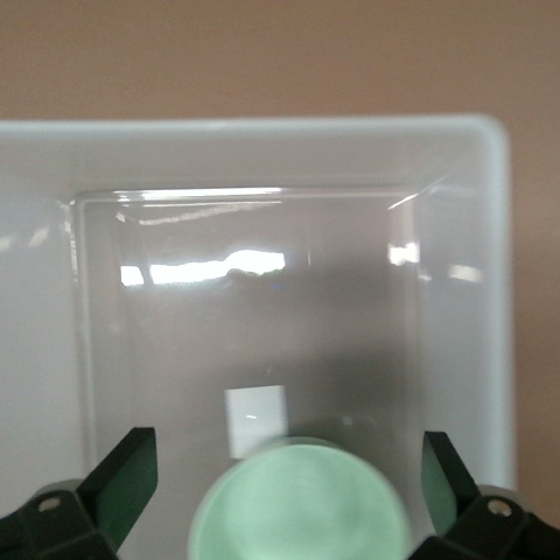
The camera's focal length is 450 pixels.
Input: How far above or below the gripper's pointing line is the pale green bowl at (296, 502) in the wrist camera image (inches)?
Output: Down by 3.6 inches
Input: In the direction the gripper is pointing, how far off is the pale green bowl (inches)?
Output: 4.8 inches
